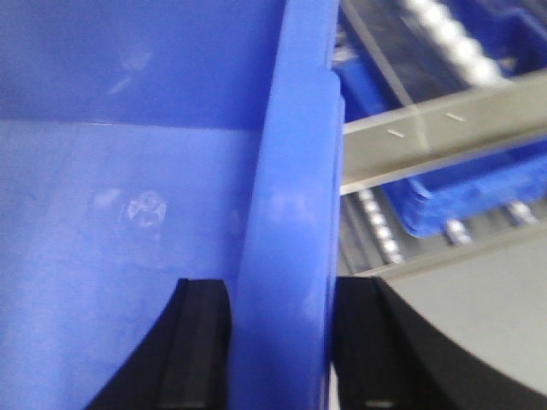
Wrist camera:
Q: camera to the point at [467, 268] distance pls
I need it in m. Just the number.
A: 1.033
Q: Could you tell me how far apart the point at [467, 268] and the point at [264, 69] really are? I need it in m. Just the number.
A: 0.949
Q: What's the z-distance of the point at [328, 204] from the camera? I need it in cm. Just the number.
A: 11.6
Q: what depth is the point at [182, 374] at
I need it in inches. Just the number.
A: 3.0
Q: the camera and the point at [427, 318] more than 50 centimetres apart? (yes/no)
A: Yes
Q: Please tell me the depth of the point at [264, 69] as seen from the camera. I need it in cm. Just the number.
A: 25.9
